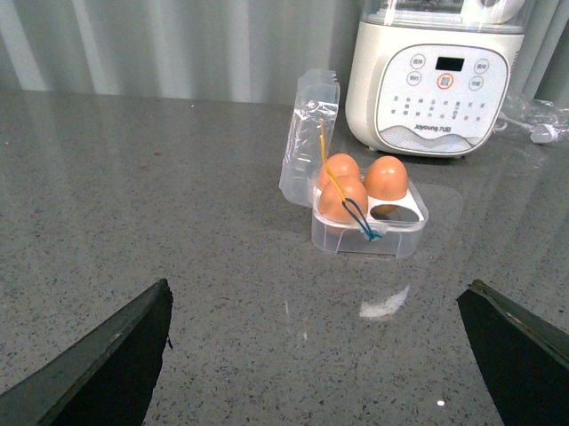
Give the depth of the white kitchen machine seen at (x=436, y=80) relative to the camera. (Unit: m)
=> 0.428
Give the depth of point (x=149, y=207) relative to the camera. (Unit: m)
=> 0.370
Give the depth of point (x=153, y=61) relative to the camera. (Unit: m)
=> 0.706
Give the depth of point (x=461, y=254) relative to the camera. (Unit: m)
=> 0.325
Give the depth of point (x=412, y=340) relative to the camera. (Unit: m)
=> 0.240
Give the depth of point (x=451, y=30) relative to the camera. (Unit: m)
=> 0.407
